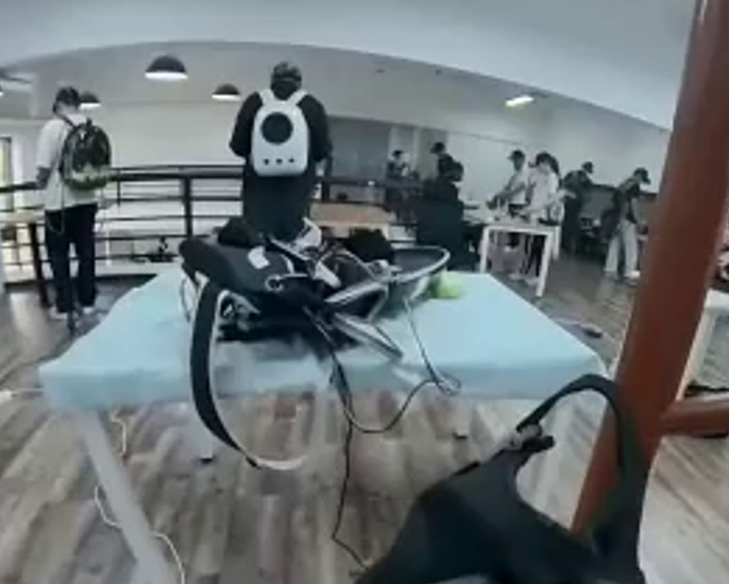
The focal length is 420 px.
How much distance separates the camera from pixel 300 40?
3728mm

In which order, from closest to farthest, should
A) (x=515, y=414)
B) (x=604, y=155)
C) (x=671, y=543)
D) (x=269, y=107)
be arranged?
(x=671, y=543)
(x=515, y=414)
(x=269, y=107)
(x=604, y=155)

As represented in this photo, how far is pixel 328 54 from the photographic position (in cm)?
396.2

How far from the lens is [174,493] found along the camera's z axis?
1.55 m

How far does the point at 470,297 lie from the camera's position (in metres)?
1.29

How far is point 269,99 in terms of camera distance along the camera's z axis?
2479mm

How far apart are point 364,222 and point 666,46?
12.567 feet

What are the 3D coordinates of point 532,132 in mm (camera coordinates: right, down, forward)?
(1915, -2026, 4859)

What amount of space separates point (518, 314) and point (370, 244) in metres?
0.47

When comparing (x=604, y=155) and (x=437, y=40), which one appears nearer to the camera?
(x=437, y=40)

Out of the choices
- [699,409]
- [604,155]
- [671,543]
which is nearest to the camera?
[699,409]

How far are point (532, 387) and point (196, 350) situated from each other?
0.71m

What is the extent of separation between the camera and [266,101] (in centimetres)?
248.0

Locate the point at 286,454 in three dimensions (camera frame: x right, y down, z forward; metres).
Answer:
(-0.350, 0.655, 1.748)

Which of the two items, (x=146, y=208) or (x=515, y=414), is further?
(x=146, y=208)

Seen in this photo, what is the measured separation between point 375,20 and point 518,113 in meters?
2.10

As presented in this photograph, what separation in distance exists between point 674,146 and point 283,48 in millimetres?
4459

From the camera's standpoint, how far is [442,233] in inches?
155.53

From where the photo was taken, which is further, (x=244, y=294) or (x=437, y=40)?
(x=437, y=40)

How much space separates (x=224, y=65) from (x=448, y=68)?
2.59 m

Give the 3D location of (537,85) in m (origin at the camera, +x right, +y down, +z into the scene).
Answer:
(1.571, -2.137, 3.877)

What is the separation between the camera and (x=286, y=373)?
2.777 feet

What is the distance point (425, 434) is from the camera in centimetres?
184.6
